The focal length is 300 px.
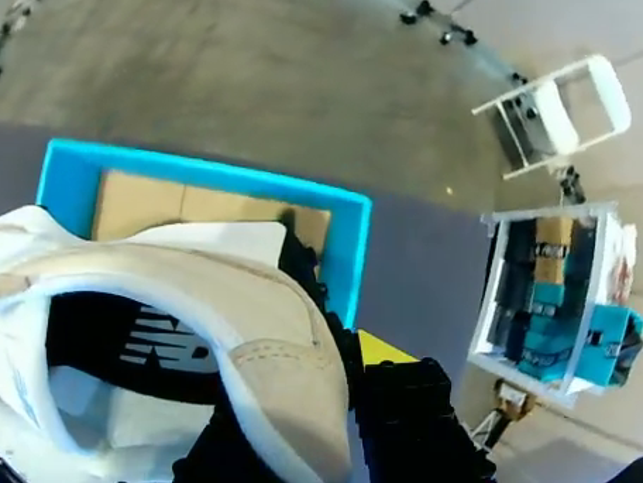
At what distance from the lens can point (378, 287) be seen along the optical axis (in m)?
0.454

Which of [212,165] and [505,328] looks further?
[505,328]

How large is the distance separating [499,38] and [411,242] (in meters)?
1.655

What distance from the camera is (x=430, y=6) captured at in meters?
1.231

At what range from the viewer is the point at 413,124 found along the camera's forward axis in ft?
4.306

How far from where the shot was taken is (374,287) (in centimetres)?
45.3

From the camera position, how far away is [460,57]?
1.387 m

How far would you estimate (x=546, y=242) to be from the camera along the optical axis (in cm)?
99.8

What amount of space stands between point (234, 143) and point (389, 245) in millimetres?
913

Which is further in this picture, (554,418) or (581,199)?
(581,199)

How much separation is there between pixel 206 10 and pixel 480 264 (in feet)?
5.149

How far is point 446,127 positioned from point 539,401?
1794mm

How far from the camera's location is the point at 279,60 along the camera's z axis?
45.56 inches

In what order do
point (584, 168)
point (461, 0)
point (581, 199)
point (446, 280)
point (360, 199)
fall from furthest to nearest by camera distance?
point (581, 199) → point (584, 168) → point (461, 0) → point (446, 280) → point (360, 199)

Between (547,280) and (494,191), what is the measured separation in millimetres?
646

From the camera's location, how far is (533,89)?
1141 millimetres

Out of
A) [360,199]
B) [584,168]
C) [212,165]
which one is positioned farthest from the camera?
[584,168]

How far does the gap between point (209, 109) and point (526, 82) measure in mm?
1932

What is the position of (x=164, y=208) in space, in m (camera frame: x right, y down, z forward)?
(-0.220, -0.043, 0.373)

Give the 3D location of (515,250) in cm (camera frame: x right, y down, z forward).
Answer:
(91.0, 5.6, 118.7)

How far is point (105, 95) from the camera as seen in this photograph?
97.9 centimetres

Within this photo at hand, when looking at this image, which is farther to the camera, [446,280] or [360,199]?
[446,280]

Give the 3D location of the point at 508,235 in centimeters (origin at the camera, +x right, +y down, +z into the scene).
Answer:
(92.8, -2.0, 127.2)
